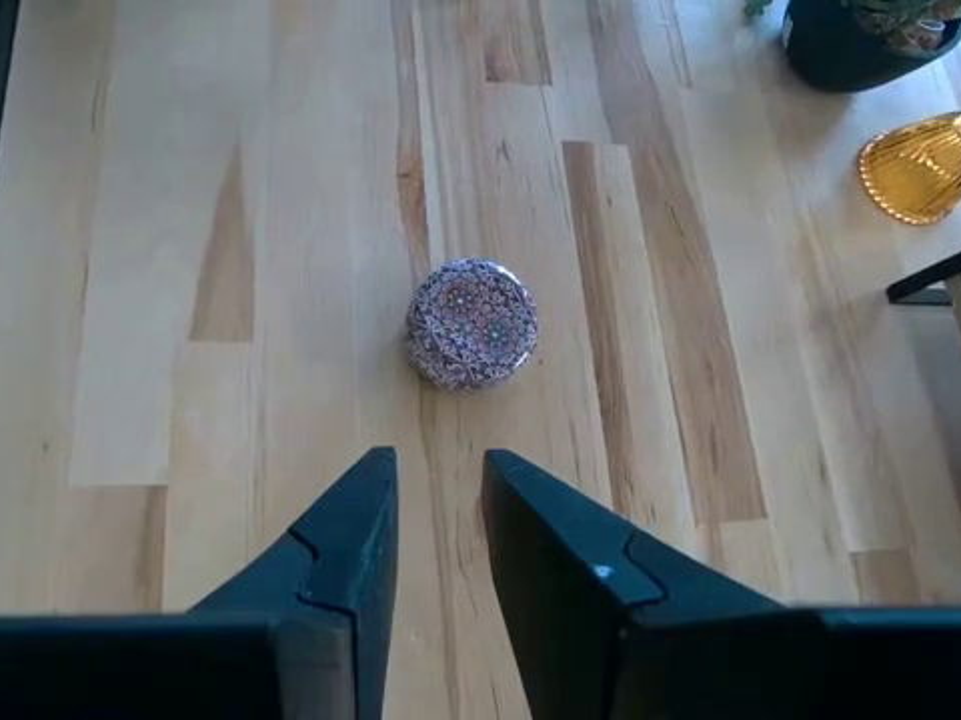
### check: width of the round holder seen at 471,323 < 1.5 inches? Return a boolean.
False

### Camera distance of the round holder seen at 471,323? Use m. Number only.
0.308

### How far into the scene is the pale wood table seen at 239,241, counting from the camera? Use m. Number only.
0.343

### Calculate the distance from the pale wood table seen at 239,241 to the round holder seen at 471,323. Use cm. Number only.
13.2

